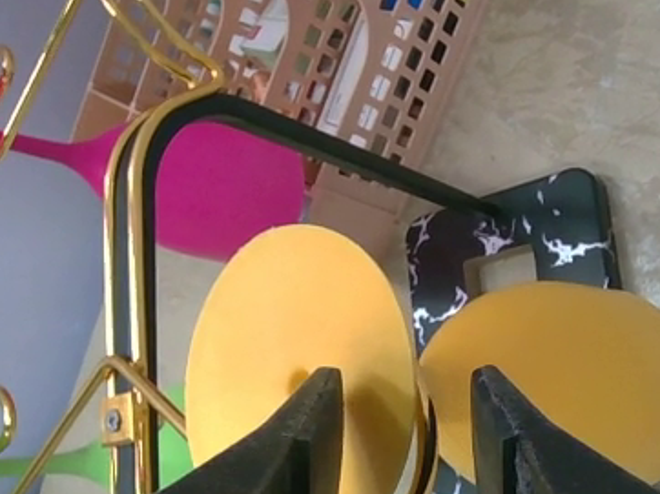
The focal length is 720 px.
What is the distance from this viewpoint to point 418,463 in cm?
14.1

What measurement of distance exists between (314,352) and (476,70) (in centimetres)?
39.2

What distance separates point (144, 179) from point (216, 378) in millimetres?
96

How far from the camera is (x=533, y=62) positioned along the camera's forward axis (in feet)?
1.568

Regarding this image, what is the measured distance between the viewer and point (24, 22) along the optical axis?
2.240 ft

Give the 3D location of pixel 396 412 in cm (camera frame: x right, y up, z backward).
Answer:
(1.3, -3.3, -14.2)

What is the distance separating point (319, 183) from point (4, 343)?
462mm

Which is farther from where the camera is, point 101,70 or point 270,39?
point 101,70

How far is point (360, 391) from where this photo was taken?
0.491 ft

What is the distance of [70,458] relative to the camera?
324 millimetres

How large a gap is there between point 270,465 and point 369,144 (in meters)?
0.407

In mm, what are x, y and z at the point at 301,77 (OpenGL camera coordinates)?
(-19, 122, -533)

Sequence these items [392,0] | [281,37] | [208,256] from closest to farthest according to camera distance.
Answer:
[208,256] < [392,0] < [281,37]

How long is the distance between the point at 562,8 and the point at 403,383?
1.319ft

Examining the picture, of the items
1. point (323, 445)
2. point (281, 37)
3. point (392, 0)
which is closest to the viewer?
point (323, 445)

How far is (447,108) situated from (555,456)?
0.451 m

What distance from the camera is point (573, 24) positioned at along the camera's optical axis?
0.463 m

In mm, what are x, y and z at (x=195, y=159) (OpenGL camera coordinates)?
(-67, 44, -378)

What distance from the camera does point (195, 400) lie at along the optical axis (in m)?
0.182

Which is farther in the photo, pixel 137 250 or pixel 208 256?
pixel 208 256

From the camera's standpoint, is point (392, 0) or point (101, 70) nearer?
point (392, 0)

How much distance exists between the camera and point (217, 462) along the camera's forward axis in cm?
9.5

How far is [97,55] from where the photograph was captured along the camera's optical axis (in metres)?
0.731
